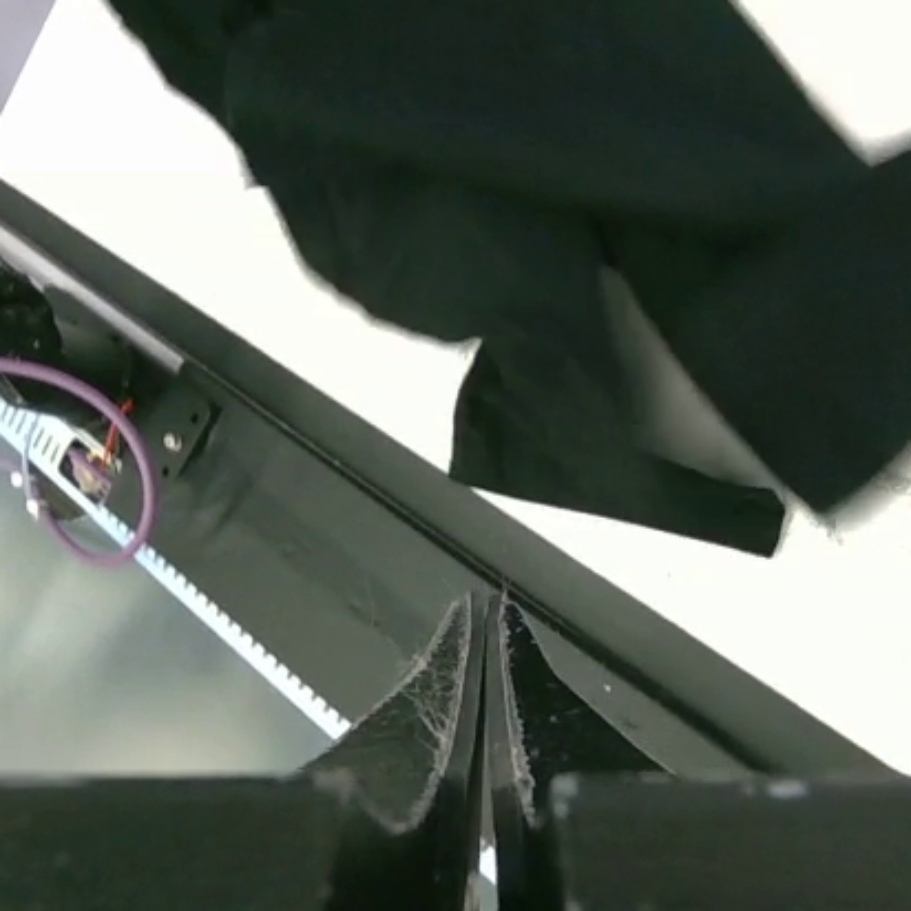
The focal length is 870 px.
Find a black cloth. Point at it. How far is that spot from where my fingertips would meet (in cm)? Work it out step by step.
Where the fingertips would meet: at (484, 618), depth ~ 14.9 cm
Black cloth: at (472, 140), depth ~ 44.8 cm
Forward = object depth - fingertip depth = 44.8 - 14.9 = 29.9 cm
Right of the fingertips ~ -1.0 cm
Down from the fingertips ~ -20.7 cm
Distance = sqrt(forward**2 + right**2 + down**2) = sqrt(29.9**2 + (-1.0)**2 + (-20.7)**2) = 36.4 cm
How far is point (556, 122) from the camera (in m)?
0.441
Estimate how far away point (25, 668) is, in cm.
60.4
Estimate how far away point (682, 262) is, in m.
0.431
